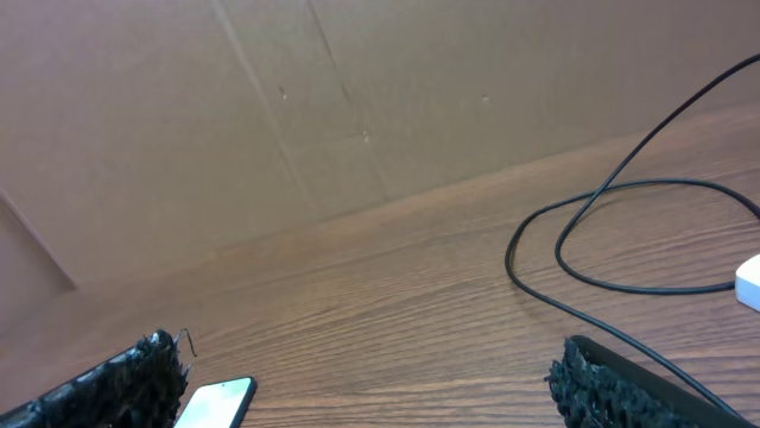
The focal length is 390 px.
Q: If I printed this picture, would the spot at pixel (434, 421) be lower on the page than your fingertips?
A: Yes.
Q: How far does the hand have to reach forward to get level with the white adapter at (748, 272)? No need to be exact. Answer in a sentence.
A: Along the tool axis, the white adapter at (748, 272) sits beyond the tool tip by 0.15 m.
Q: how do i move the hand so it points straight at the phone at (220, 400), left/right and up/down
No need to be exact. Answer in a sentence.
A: Aligning the claw with the phone at (220, 400) in the gripper's frame takes 0.16 m left and 0.25 m down.
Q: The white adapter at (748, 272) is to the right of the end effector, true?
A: yes
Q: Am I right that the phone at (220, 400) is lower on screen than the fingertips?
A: Yes.
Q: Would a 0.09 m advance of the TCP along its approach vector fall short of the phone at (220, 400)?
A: yes
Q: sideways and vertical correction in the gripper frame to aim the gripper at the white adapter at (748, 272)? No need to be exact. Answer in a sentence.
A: The sideways and vertical offset from the gripper's axis to the white adapter at (748, 272) is 0.25 m right and 0.07 m down.
